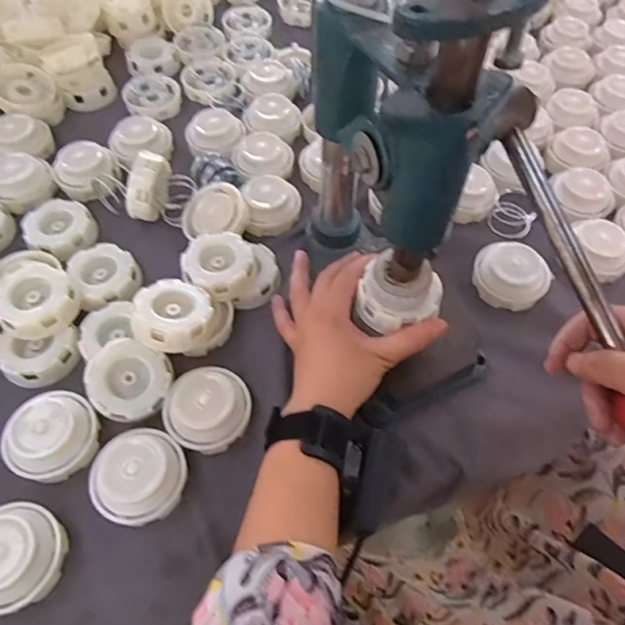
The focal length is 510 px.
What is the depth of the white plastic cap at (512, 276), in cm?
46.2
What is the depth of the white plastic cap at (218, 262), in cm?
45.0
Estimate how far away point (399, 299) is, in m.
0.354
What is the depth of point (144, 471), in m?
0.349
